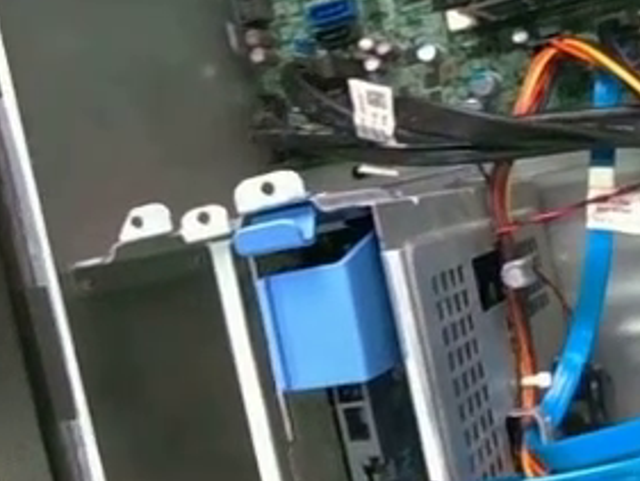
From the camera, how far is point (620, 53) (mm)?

275 mm

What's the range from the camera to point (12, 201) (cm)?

22.0 cm

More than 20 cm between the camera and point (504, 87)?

yes

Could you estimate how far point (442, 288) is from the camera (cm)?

22.3 cm

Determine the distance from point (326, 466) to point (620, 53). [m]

0.159 m

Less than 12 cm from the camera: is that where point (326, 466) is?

no

